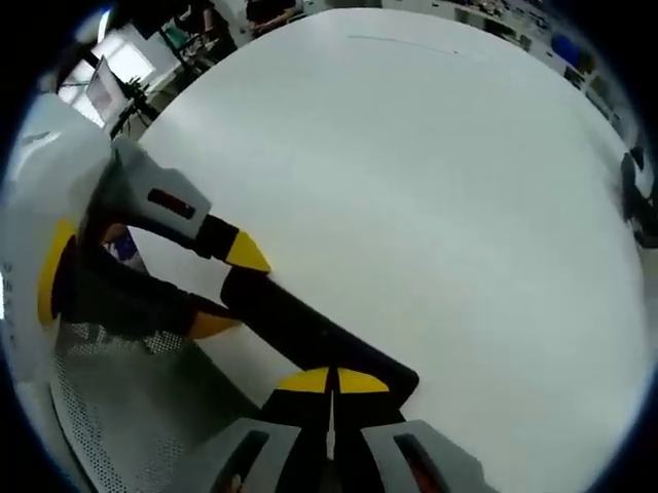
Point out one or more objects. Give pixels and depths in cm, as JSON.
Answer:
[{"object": "remote", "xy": [309, 335], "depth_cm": 14.2}]

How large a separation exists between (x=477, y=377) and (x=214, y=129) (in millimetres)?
424

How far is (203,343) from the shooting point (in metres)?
0.166

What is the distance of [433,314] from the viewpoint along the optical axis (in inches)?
5.30

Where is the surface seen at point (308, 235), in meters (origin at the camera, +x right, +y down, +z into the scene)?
(-0.017, -0.023, 0.167)

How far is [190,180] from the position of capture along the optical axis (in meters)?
0.225

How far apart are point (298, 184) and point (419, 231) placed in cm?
11.0

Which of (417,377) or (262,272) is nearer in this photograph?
(417,377)

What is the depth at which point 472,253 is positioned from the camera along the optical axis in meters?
0.137

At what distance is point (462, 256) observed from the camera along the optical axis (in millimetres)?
139

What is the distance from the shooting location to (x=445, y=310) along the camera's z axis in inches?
5.24

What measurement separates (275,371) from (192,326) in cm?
7.0

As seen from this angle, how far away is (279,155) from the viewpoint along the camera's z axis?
19.7 centimetres

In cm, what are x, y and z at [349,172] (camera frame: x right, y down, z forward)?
(1.6, -8.0, 17.4)

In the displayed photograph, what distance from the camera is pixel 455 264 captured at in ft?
0.455

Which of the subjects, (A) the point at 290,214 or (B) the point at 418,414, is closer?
(B) the point at 418,414

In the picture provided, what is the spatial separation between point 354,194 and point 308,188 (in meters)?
0.040

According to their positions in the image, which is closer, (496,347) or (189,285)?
(496,347)
